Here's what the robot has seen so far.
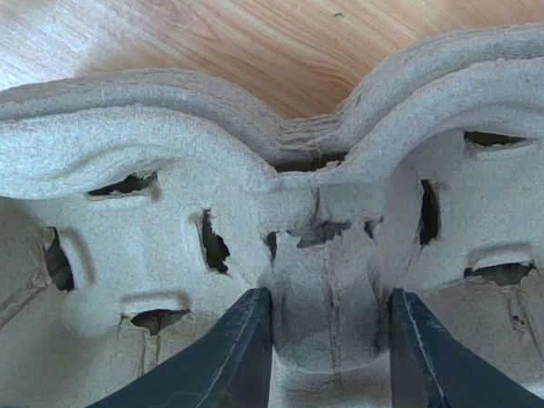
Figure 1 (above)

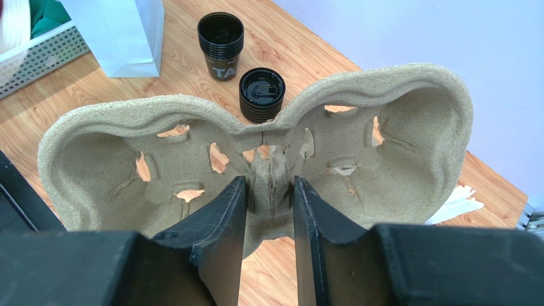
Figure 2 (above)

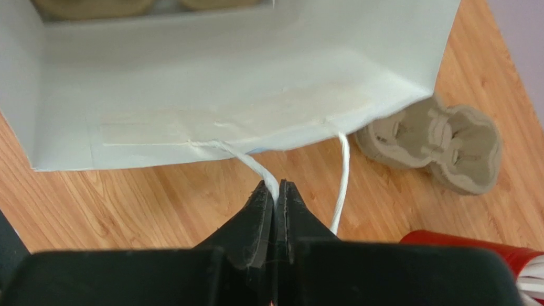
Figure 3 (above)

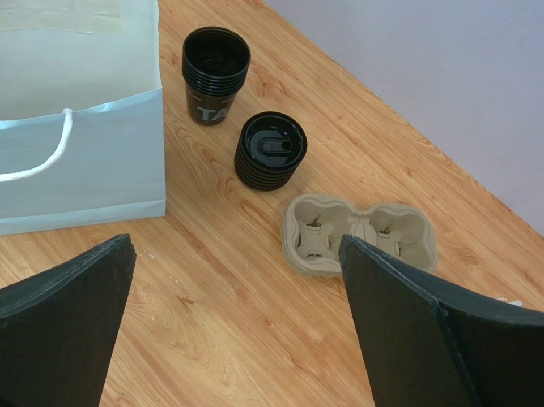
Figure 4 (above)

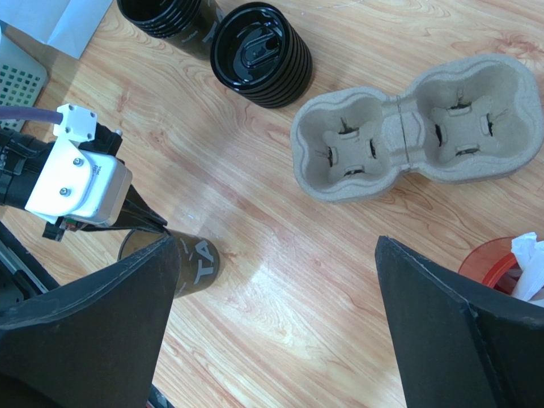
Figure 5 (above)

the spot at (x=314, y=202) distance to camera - 41.9 cm
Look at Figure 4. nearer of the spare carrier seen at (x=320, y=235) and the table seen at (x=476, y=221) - The spare carrier
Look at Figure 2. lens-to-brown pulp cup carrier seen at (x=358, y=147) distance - 17.4 cm
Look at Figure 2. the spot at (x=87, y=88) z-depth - 58.3 cm
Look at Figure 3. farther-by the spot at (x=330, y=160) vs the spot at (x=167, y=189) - 7.3 cm
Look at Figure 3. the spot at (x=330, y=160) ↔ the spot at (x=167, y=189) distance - 19.3 cm
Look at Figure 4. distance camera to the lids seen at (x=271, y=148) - 50.2 cm
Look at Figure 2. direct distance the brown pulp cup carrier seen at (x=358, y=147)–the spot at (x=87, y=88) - 61.9 cm
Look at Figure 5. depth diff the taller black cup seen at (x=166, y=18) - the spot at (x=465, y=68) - 6.1 cm
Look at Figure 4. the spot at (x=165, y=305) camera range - 45.4 cm
